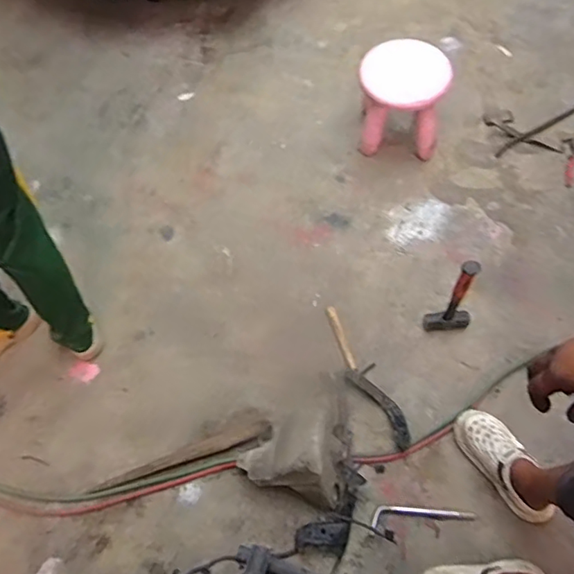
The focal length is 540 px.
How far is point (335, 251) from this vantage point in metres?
1.695

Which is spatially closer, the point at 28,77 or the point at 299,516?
the point at 299,516

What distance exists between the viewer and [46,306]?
139.7 centimetres

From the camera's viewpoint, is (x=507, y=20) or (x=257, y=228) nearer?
(x=257, y=228)

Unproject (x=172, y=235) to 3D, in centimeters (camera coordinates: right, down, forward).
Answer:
(-37.7, -17.1, 177.6)

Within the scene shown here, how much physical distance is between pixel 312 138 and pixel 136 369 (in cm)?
98.9

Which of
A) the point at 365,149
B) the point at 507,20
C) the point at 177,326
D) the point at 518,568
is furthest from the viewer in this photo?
the point at 507,20

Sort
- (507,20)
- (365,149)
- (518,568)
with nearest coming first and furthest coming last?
1. (518,568)
2. (365,149)
3. (507,20)

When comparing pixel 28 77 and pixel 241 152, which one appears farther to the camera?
pixel 28 77

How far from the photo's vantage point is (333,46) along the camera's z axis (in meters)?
2.063

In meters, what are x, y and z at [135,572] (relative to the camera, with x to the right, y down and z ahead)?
(-0.375, 0.707, 1.331)

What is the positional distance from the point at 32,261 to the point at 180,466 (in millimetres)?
648

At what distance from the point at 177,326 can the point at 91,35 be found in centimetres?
137.0

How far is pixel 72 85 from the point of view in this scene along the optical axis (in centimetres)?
217.4

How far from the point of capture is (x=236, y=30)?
213.8 cm

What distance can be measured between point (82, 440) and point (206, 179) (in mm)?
928

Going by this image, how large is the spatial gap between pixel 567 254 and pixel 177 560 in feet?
4.628

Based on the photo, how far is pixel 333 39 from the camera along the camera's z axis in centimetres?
207.8

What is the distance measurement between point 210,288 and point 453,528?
3.077 feet

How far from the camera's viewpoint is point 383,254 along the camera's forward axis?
168.2cm

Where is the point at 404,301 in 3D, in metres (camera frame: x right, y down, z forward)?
(0.352, 0.045, 1.608)

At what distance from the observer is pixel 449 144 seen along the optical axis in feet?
6.024

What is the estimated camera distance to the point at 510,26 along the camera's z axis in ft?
6.710
